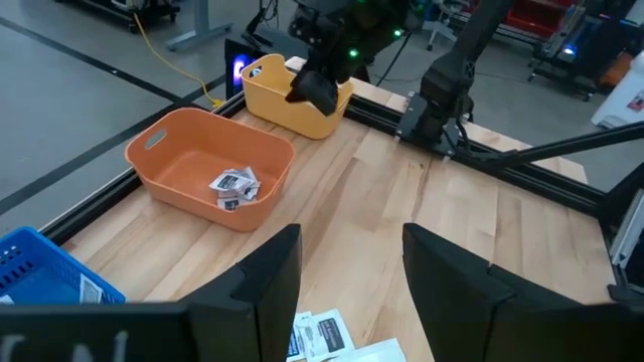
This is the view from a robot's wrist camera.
Could you work out how far sideways the hand has to go to line up with the white packet seen at [327, 341]?
=> 8 millimetres to the left.
Would moving the gripper 400 millimetres in its pointing direction leave it still before the white packet seen at [327, 341]?
[A] Yes [B] No
=> B
In the wrist cam view, is the white packet seen at [327, 341] up or down from where the gripper points, and by how much?
[A] 240 millimetres up [B] 240 millimetres down
=> B
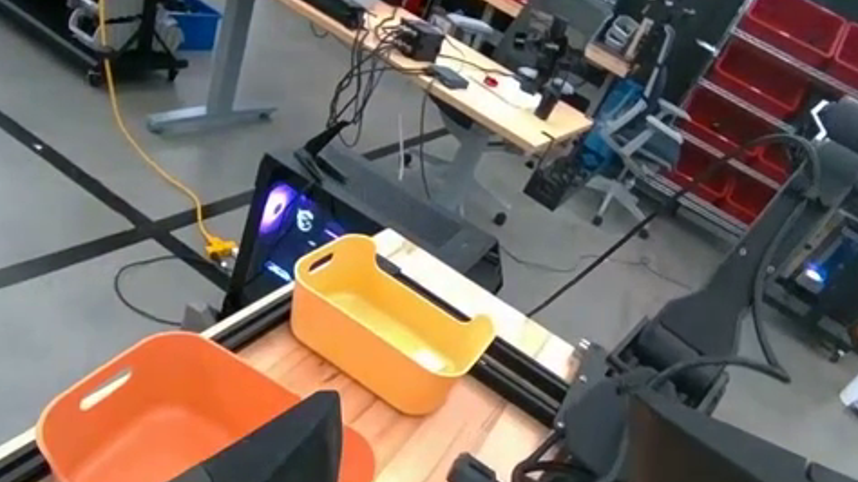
Could you work out how far sideways the hand has to go to line up with the orange bin seen at [174, 401]?
[A] 226 millimetres to the left [B] 226 millimetres to the right
=> A
Would moving the gripper 200 millimetres in its pointing direction leave it still before the orange bin seen at [174, 401]?
[A] No [B] Yes
=> B
